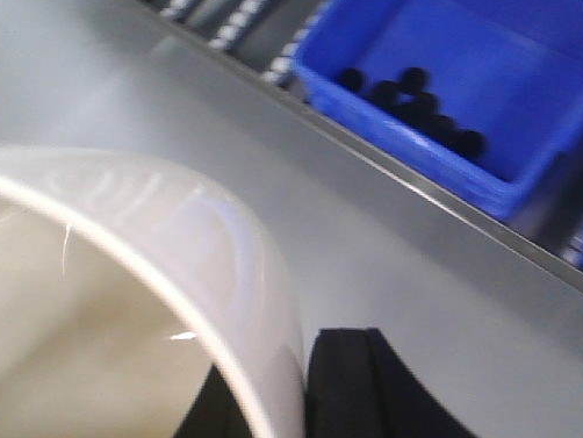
Operator: Depth-wise, which is further back, the white bin at x=103, y=340 or point x=447, y=293?
Robot: Point x=447, y=293 is deeper.
Operator: Tell me whether point x=110, y=298 is closer to the camera than point x=229, y=338. Return a boolean.
Robot: false
Operator: Give me the range from the camera to point x=141, y=331.
Robot: Roughly 15.2 cm.
Operator: i need the depth for point x=250, y=258
Robot: It's about 10.9 cm away.
Operator: Which is closest to the camera between point x=217, y=258 and point x=121, y=114?
Robot: point x=217, y=258
Operator: How far off is point x=229, y=338 from the white bin at x=103, y=340?
Robot: It comes to 8.4 cm.
Operator: Please compute the straight-line distance between point x=121, y=114 and point x=110, y=298.
Robot: 114.5 cm or so.
